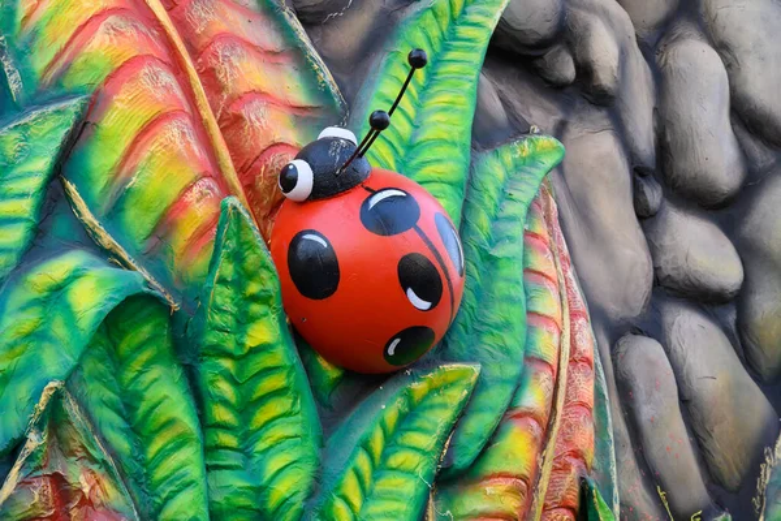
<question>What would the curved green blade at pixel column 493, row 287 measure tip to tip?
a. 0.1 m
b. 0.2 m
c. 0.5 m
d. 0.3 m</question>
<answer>d.</answer>
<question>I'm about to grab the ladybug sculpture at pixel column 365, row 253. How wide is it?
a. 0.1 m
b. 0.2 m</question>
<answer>b.</answer>
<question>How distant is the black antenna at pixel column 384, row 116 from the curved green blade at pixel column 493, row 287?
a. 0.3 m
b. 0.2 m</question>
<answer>a.</answer>
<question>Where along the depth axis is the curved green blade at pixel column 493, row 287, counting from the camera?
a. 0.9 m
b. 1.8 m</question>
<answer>b.</answer>
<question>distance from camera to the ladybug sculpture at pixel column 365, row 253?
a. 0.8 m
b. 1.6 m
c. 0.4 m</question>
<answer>b.</answer>
